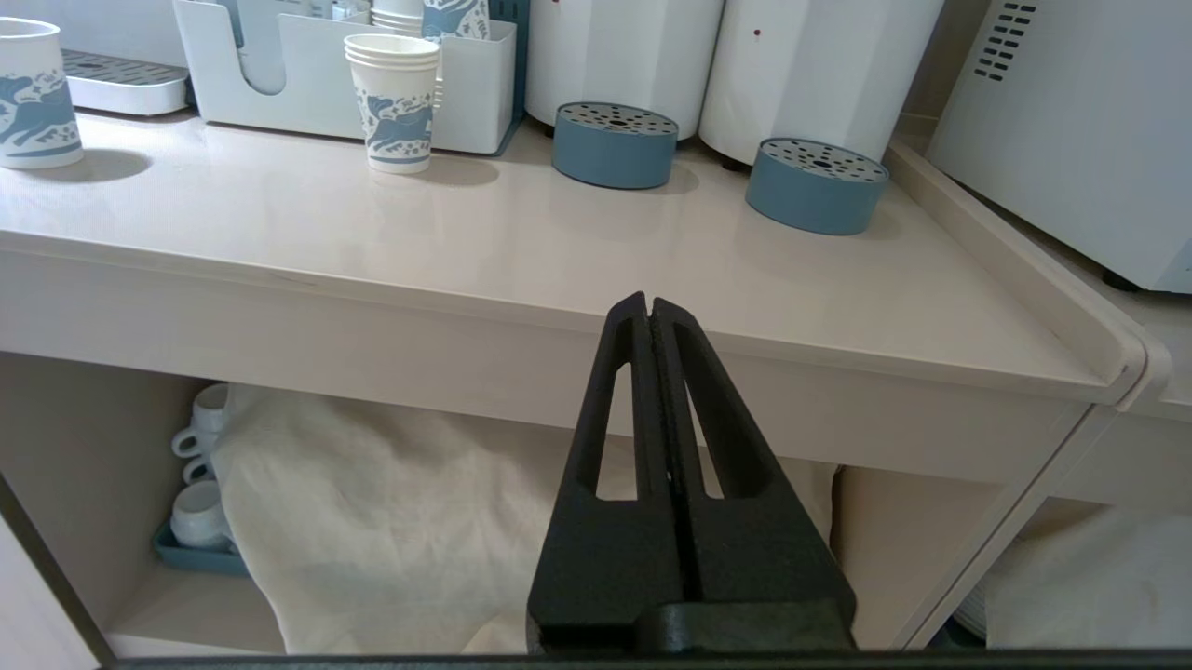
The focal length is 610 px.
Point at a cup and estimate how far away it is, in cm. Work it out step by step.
Location: (391, 59)
Edge pixels: (358, 104), (433, 104)
Size in pixels = 433 - 358 = 75 px
True size: about 5.9 cm
Depth = focal length * true size / size in pixels = 610 * 5.9 / 75 = 48.0 cm
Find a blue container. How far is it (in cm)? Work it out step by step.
Location: (817, 184)
Edge pixels: (752, 171), (877, 202)
Size in pixels = sqrt((877 - 752)^2 + (202 - 171)^2) = 129 px
True size: about 11.3 cm
Depth = focal length * true size / size in pixels = 610 * 11.3 / 129 = 53.4 cm
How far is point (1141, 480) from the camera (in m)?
0.431
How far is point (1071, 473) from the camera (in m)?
0.437
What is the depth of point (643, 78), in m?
0.620
